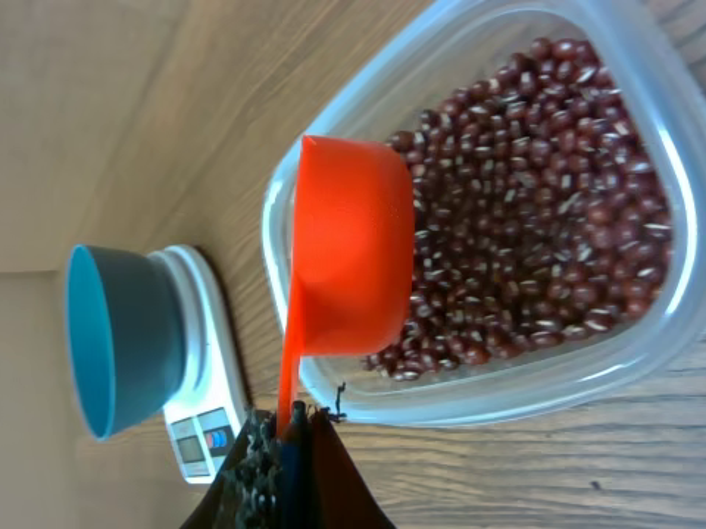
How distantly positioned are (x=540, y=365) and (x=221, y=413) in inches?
12.13

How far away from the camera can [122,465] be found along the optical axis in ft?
2.284

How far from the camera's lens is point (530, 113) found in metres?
0.160

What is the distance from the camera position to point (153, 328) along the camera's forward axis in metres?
0.354

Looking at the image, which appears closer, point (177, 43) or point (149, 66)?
point (177, 43)

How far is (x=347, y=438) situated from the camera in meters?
0.298

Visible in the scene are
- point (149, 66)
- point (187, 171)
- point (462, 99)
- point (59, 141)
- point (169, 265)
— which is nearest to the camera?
point (462, 99)

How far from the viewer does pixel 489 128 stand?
0.566 ft

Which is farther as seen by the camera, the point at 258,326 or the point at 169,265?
the point at 169,265

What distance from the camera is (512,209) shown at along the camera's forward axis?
17.8cm

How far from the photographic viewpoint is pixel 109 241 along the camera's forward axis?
683 millimetres

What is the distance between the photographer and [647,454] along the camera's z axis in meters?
0.178

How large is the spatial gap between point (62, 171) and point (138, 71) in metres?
0.249

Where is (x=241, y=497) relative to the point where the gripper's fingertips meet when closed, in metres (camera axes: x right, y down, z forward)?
(-0.004, -0.005, -0.035)

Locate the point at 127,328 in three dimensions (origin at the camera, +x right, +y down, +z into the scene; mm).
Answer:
(-166, 47, 335)

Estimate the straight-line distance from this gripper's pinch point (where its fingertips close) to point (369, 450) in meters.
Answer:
0.205

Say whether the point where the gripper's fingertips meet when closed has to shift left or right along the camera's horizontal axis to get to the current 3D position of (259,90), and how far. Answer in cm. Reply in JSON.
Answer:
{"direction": "left", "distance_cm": 5.9}

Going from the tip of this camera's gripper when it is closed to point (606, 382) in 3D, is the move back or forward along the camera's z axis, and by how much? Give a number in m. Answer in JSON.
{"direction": "forward", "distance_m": 0.023}

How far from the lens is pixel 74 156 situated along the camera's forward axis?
630mm

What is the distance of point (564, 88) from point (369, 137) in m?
0.068

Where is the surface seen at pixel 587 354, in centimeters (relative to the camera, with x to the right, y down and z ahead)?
(5.7, 2.2, 12.3)

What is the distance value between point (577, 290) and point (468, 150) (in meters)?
0.063

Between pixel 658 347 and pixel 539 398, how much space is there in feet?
0.107

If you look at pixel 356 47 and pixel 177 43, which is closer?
pixel 356 47

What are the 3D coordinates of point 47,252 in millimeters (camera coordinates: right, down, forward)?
(-625, -26, 914)

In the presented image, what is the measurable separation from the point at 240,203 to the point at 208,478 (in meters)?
0.253

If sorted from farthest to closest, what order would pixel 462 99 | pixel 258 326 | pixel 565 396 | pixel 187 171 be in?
pixel 187 171 > pixel 258 326 > pixel 462 99 > pixel 565 396
